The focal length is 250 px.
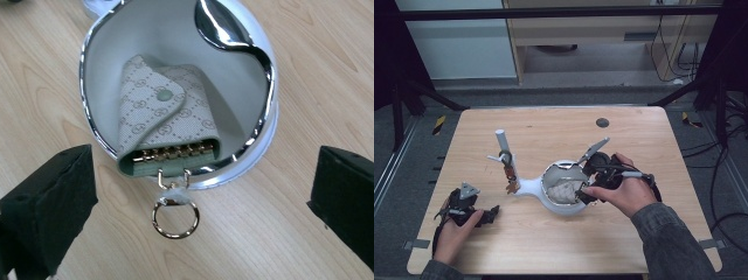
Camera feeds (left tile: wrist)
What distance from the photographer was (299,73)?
0.897 ft

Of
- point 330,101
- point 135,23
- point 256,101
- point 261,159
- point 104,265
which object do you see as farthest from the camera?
point 330,101

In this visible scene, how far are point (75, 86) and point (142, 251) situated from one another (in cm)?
16.8

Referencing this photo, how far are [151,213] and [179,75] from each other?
0.124m

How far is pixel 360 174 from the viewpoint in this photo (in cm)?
7.3

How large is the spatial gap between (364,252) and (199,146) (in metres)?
0.097

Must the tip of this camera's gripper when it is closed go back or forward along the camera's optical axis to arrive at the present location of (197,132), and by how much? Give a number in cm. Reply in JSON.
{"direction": "forward", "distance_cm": 3.8}

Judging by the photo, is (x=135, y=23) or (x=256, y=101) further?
(x=135, y=23)

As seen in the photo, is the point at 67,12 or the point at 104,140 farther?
the point at 67,12

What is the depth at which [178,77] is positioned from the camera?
7.82 inches

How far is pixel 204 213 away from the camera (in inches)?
9.13

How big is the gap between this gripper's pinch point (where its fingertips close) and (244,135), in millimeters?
53

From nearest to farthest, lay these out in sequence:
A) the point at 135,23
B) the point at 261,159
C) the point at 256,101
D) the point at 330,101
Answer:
1. the point at 256,101
2. the point at 135,23
3. the point at 261,159
4. the point at 330,101

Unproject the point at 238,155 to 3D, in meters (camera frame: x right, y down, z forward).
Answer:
(0.031, 0.009, 0.153)

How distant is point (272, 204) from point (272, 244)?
3.5 cm

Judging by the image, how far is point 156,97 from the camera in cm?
16.9

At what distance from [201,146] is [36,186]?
10.3 centimetres

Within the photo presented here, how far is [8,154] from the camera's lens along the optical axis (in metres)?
0.228

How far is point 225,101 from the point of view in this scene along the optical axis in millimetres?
198

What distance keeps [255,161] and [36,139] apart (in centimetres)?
20.3

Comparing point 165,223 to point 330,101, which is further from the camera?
point 330,101

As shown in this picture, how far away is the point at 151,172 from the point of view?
0.513ft

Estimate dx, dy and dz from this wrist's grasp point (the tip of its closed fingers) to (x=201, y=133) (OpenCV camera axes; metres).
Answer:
(0.002, -0.010, 0.037)

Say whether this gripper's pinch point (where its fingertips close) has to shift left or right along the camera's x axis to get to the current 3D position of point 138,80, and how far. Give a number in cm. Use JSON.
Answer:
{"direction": "left", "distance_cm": 4.2}

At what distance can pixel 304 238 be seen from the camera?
23.5 cm

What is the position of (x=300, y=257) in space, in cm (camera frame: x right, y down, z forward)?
(10.3, 10.7, 23.2)

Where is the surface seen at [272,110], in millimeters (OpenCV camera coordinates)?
(50, -18, 151)
